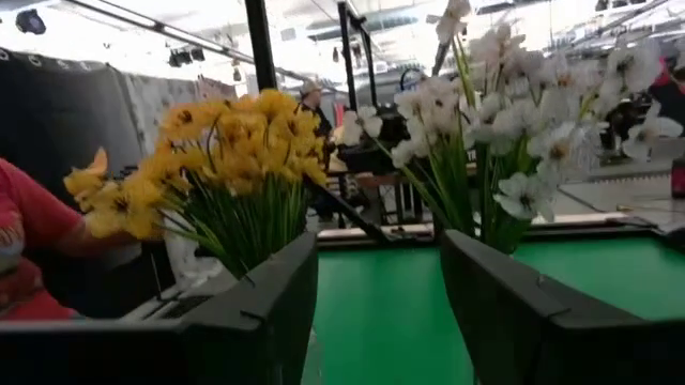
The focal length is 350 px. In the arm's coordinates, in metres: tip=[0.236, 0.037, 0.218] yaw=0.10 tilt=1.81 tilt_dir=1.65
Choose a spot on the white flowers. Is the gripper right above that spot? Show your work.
White flowers: at (514, 118)
Going straight down, the gripper lands: below the picture
Offset right in the picture ≈ 0.121 m
Offset up in the picture ≈ 0.154 m
Picture right, in the arm's axes = (cos(yaw), sin(yaw)) = (cos(0.10), sin(0.10)) = (0.995, 0.100)
Picture up, in the arm's axes = (-sin(yaw), cos(yaw)) = (-0.100, 0.995)
Move = offset right × picture right + offset up × picture up = 0.121 × (0.995, 0.100) + 0.154 × (-0.100, 0.995) = (0.105, 0.165) m
Target = tip + move = (0.236, 0.037) + (0.105, 0.165) = (0.341, 0.202) m
Length of the move = √(0.105² + 0.165²) = 0.196 m
Lined up (within 0.02 m)? 0.196 ≥ 0.02, so no
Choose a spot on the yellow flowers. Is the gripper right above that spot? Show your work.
Yellow flowers: at (231, 139)
Going straight down, the gripper lands: below the picture
Offset right in the picture ≈ -0.096 m
Offset up in the picture ≈ 0.176 m
Picture right, in the arm's axes = (cos(yaw), sin(yaw)) = (cos(0.10), sin(0.10)) = (0.995, 0.100)
Picture up, in the arm's axes = (-sin(yaw), cos(yaw)) = (-0.100, 0.995)
Move = offset right × picture right + offset up × picture up = -0.096 × (0.995, 0.100) + 0.176 × (-0.100, 0.995) = (-0.113, 0.166) m
Target = tip + move = (0.236, 0.037) + (-0.113, 0.166) = (0.123, 0.203) m
Length of the move = √((-0.113)² + 0.166²) = 0.201 m
Lined up (within 0.02 m)? 0.201 ≥ 0.02, so no
